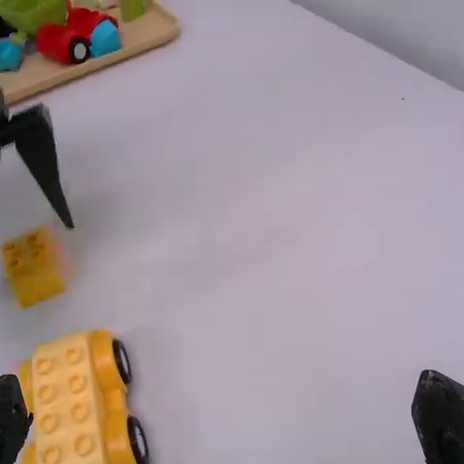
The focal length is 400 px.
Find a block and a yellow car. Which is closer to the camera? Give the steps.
Block: pixel (34, 264), depth ≈ 28.3 cm
Yellow car: pixel (90, 445), depth ≈ 19.3 cm
Depths: 19.3 < 28.3
Answer: yellow car
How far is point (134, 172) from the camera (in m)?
0.362
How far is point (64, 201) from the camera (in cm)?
25.9
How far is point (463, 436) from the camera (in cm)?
7.6
